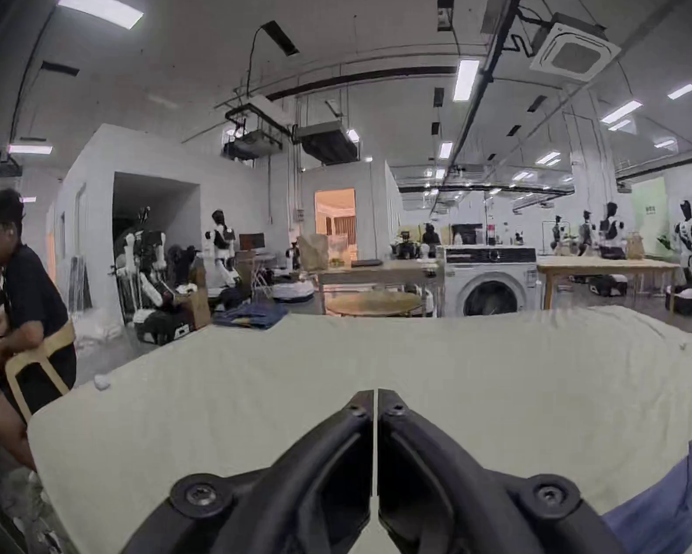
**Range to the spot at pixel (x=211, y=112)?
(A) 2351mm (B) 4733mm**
B

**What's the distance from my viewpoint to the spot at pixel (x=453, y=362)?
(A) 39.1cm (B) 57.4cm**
B

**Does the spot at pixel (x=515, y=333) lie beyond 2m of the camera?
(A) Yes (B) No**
B

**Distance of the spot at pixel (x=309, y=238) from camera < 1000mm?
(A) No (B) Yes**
A

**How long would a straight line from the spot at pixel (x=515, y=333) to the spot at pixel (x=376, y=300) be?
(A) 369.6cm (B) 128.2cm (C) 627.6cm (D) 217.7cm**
B

